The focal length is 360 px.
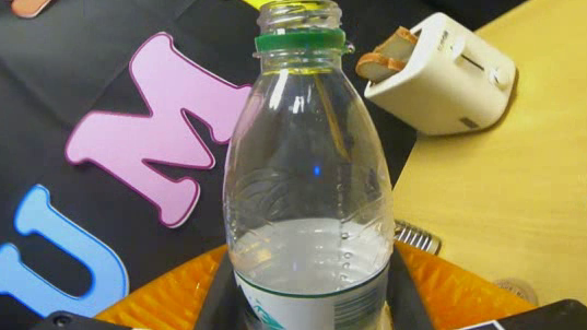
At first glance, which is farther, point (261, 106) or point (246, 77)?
point (246, 77)

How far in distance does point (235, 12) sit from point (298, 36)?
72.5 cm

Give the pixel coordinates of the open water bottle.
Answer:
(307, 207)

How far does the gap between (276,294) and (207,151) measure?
56.3 centimetres

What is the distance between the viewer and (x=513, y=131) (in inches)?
17.44

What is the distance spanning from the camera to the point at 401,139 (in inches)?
28.76

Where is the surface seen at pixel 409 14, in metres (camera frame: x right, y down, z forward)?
(0.316, -0.461, 0.855)

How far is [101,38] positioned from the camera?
0.647 meters

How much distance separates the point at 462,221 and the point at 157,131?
53.9 cm

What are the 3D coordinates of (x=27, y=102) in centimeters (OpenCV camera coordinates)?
(-55.8, -11.6, 58.9)

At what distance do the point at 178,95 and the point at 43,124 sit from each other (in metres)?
0.299

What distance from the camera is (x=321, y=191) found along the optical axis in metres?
0.108

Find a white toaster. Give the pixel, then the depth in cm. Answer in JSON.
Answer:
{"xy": [443, 75], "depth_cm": 44.0}

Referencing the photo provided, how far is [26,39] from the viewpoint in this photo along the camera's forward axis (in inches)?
23.85

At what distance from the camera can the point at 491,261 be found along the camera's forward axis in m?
0.352

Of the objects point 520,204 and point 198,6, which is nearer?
point 520,204

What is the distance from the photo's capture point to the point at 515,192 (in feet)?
1.249

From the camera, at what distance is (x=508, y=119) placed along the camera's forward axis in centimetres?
46.5

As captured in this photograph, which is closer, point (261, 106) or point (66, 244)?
point (261, 106)
